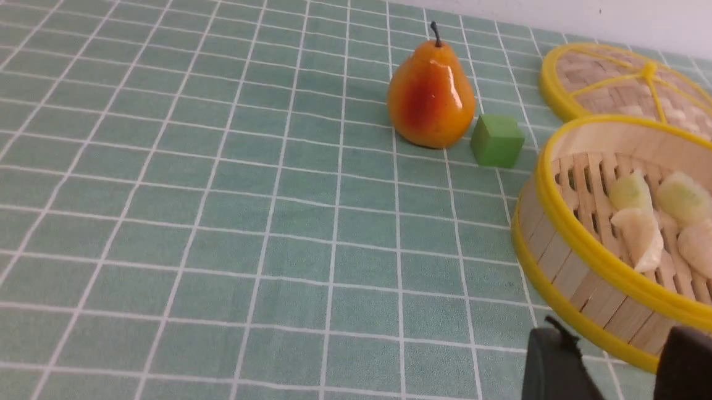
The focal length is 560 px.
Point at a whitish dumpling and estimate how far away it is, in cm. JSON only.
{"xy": [635, 221], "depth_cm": 42.2}
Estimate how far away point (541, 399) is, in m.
0.089
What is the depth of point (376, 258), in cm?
40.2
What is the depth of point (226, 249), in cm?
38.2
